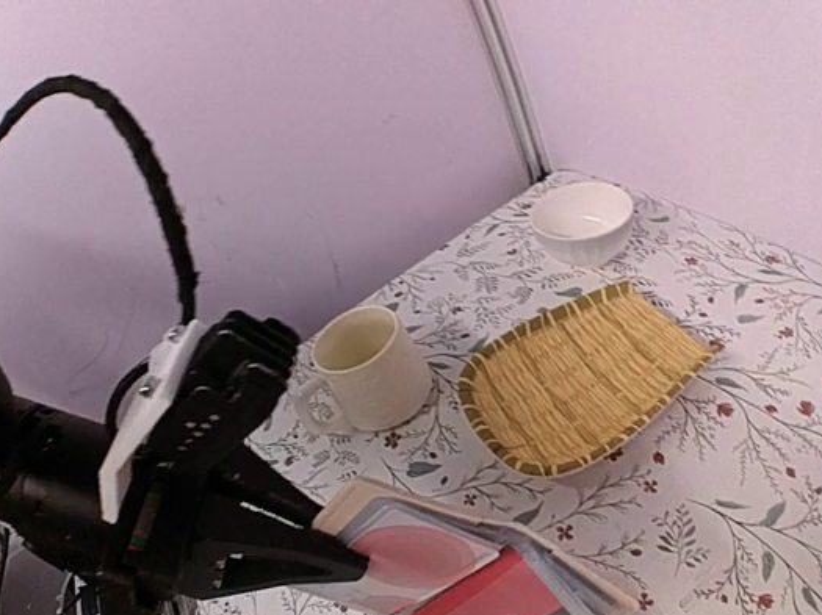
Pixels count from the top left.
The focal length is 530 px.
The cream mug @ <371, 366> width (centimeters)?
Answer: 12.9
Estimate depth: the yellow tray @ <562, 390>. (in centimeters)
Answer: 45.6
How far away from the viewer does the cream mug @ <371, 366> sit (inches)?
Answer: 18.5
